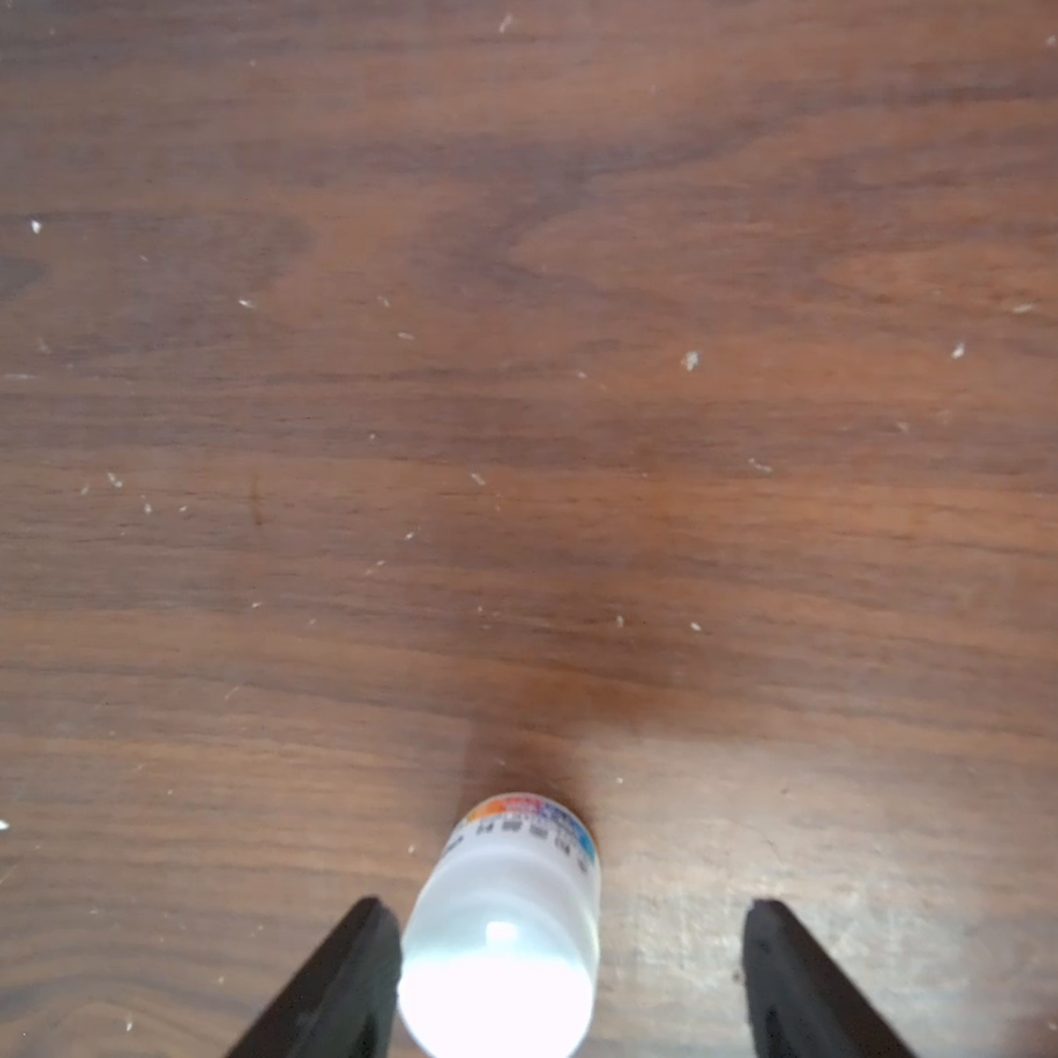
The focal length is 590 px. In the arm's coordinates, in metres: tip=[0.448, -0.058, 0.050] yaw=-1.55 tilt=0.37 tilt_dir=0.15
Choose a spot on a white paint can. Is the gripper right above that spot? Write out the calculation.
White paint can: pixel (502, 924)
Where the gripper would land: (569, 824)
Gap right in the image ≈ -0.010 m
Gap up in the image ≈ -0.007 m
Image right, in the arm's axes = (cos(yaw), sin(yaw)) = (cos(-1.55), sin(-1.55)) = (0.021, -1.000)
Image up, in the arm's axes = (-sin(yaw), cos(yaw)) = (1.000, 0.021)
Move = gap right * image right + gap up * image up = -0.010 * (0.021, -1.000) + (-0.007) * (1.000, 0.021) = (-0.007, 0.010) m
New position = tip + move = (0.448, -0.058) + (-0.007, 0.010) = (0.441, -0.048) m
Length of the move = sqrt((-0.007)^2 + 0.010^2) = 0.012 m
Lined up (within 0.02 m)? 0.012 < 0.02, so yes
